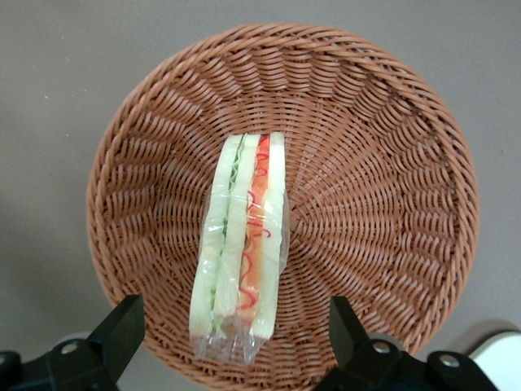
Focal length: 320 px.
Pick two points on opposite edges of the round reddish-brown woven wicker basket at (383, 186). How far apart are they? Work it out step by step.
True span ≈ 29.0 cm
Opposite edges: (87, 207), (478, 207)
Apparent span = 478 - 87 = 391 px
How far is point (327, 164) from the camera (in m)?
0.270
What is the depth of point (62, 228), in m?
0.302
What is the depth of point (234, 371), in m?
0.273
